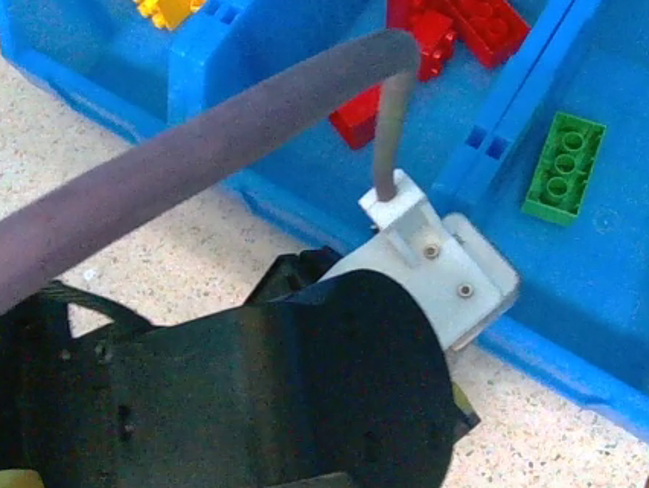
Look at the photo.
Is the measured width of the small green plastic brick at (559,186) below 0.07 m? Return a boolean.
true
answer left or right: which way must the small green plastic brick at (559,186) move to be horizontally centred in the image?
left
